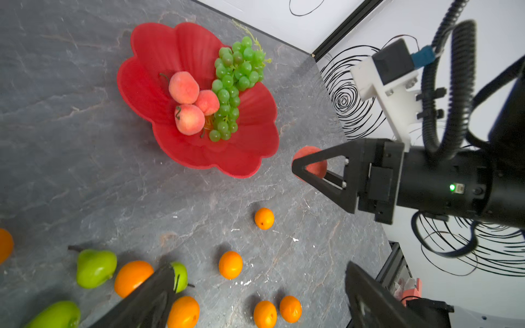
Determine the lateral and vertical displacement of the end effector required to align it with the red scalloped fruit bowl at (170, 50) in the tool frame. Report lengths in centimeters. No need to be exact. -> You'd move 14 cm to the left and 11 cm up.
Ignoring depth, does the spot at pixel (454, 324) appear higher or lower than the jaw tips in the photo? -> In the photo, the spot at pixel (454, 324) appears lower than the jaw tips.
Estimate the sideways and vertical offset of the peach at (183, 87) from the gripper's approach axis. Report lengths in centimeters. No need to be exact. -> In the end effector's frame, pointing the fingers straight at the peach at (183, 87) calls for a shift of 11 cm to the left and 6 cm up.
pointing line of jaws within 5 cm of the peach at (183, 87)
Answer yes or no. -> No
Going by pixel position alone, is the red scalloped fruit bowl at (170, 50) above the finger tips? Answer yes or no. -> Yes.
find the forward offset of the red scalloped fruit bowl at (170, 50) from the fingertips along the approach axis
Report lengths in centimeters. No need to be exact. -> That'd be 27 cm.
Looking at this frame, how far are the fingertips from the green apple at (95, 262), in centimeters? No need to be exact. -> Estimated at 17 cm.
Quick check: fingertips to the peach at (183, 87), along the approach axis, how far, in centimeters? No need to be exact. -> Still 21 cm.
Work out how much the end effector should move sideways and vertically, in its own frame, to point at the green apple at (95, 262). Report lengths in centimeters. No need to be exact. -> The alignment correction needed for the green apple at (95, 262) in the gripper's own frame is 15 cm to the left and 6 cm down.
